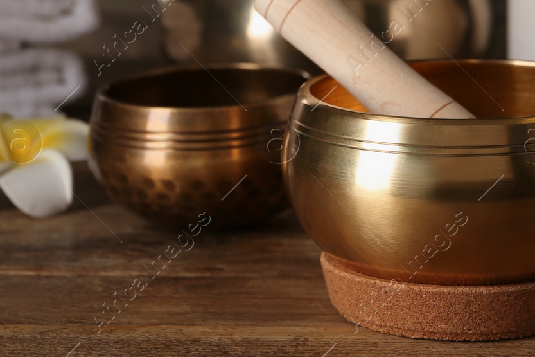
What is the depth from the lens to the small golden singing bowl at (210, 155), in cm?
81.6
